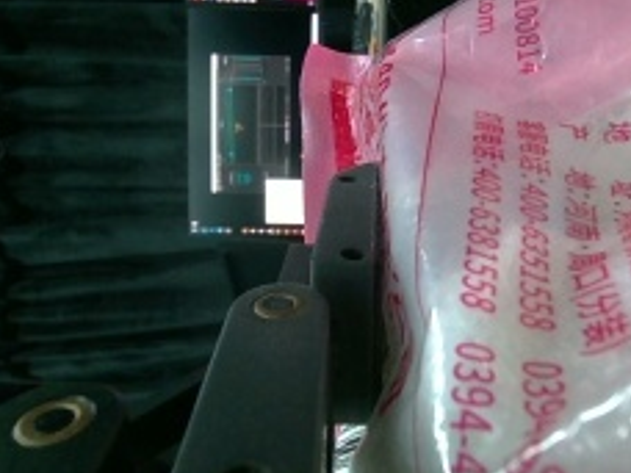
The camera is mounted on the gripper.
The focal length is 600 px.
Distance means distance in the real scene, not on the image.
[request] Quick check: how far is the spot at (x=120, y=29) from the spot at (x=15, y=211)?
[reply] Approx. 74.0 cm
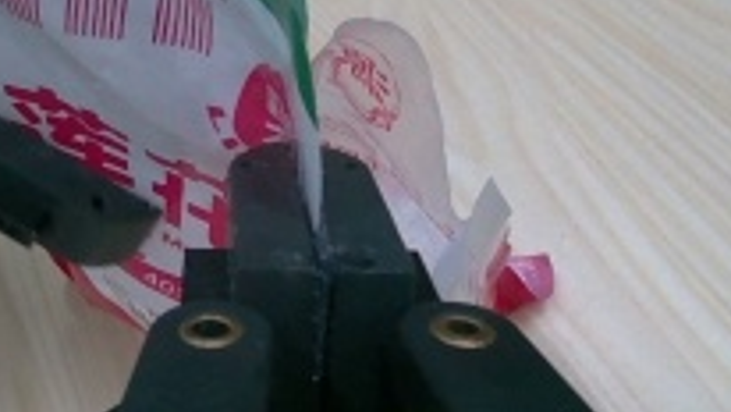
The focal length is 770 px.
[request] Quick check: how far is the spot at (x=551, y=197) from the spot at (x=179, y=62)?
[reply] Approx. 19.3 cm
